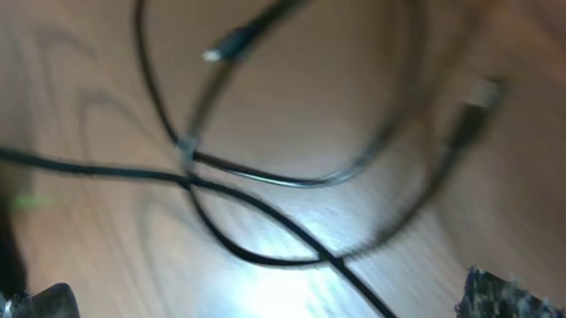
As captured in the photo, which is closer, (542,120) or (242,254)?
(542,120)

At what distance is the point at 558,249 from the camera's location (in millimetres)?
181

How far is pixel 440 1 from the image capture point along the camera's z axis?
213mm

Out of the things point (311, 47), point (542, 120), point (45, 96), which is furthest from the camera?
point (45, 96)

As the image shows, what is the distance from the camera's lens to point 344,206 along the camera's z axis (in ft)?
0.743

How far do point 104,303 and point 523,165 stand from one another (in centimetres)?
29.2

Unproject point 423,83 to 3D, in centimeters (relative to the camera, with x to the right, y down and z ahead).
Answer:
(7.0, -3.8, 21.3)

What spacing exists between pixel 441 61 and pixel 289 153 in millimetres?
93

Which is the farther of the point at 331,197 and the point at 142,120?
the point at 142,120

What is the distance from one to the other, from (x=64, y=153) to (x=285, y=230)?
0.221 metres

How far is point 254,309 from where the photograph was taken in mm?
246

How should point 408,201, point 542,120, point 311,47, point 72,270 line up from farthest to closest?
point 72,270 > point 311,47 > point 408,201 > point 542,120

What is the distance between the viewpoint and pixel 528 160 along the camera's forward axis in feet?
0.621

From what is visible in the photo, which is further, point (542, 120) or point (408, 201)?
point (408, 201)

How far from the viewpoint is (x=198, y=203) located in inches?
10.75

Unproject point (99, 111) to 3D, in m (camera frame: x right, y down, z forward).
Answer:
(-0.149, -0.038, 0.328)

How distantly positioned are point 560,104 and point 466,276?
3.38 inches

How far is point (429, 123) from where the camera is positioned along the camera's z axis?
0.210 meters

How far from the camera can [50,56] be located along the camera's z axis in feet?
1.202

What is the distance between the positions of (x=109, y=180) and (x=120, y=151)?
0.084 ft

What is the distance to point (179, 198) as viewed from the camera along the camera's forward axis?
28.1 cm

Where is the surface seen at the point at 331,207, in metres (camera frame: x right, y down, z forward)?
(0.026, 0.027, 0.229)

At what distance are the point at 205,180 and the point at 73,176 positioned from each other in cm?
14.0
